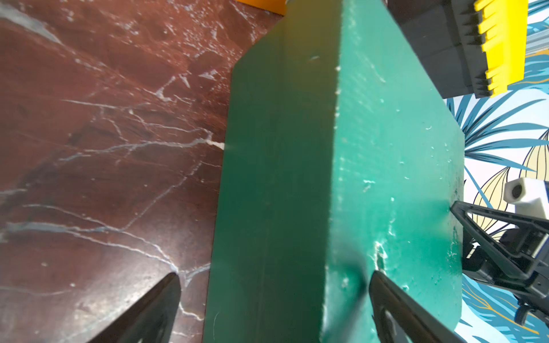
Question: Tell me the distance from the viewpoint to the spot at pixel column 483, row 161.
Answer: Roughly 0.564 m.

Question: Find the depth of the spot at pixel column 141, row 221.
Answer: Maybe 0.136 m.

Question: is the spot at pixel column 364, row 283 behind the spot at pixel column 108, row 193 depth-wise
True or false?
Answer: False.

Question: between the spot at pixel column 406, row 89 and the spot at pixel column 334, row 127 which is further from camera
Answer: That's the spot at pixel column 406, row 89.

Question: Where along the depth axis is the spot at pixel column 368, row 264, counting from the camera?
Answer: Approximately 0.088 m.

